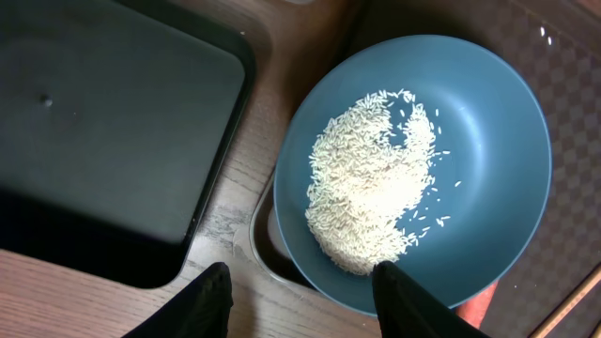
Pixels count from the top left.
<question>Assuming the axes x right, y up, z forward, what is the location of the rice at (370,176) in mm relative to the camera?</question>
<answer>[55, -6, 246]</answer>
